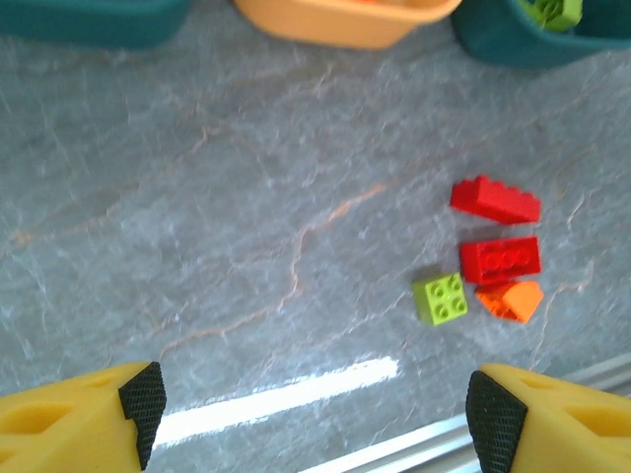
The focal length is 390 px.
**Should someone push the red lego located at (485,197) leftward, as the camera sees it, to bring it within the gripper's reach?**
Yes

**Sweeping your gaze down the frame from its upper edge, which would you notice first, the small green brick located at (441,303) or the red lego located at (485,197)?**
The red lego

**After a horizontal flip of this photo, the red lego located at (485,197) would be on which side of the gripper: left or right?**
Left

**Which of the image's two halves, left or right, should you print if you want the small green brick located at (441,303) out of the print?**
Left

